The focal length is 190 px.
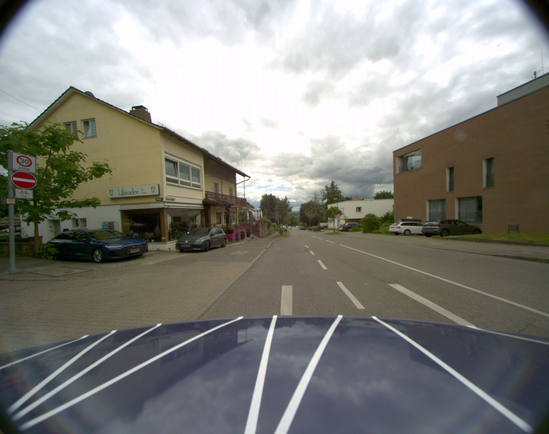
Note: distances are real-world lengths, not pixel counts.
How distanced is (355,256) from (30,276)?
12285 millimetres

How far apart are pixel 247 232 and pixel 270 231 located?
16.4m

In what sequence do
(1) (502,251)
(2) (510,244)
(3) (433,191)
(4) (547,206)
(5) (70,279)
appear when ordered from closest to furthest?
(5) (70,279), (1) (502,251), (2) (510,244), (4) (547,206), (3) (433,191)

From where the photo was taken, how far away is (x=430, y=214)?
2253cm

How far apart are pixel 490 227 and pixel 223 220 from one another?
2518cm

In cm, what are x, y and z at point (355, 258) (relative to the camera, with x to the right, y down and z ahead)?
(358, 176, 860)

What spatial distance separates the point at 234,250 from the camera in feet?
41.4

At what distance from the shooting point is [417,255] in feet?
29.6

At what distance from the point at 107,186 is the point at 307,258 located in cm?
1270

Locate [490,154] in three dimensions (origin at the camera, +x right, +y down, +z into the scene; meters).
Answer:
(18.47, -5.56, 16.58)

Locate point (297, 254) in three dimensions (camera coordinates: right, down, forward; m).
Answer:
(1.21, 1.93, 10.49)

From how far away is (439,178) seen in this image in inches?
828

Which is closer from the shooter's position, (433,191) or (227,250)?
(227,250)

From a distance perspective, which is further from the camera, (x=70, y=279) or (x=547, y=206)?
(x=547, y=206)

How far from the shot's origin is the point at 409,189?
2494 centimetres

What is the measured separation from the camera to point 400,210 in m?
26.5

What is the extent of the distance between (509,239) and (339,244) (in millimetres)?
9085

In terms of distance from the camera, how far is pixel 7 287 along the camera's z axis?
541 cm

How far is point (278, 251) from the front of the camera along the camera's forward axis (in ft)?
40.6

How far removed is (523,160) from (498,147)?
2.07m

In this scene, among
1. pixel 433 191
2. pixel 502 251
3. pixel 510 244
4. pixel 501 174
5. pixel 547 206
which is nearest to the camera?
pixel 502 251

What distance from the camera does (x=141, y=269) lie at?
7387 millimetres

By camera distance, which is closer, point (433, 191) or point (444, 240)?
point (444, 240)
